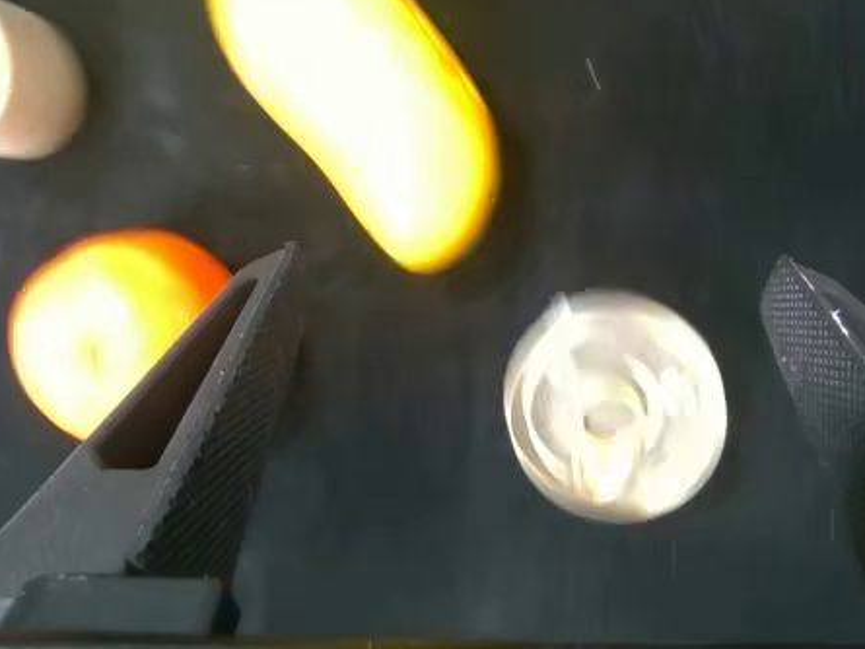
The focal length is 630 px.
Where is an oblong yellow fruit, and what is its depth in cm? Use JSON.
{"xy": [346, 65], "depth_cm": 17.6}
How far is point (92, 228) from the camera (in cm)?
24.7
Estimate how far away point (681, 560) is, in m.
0.229
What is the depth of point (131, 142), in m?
0.239
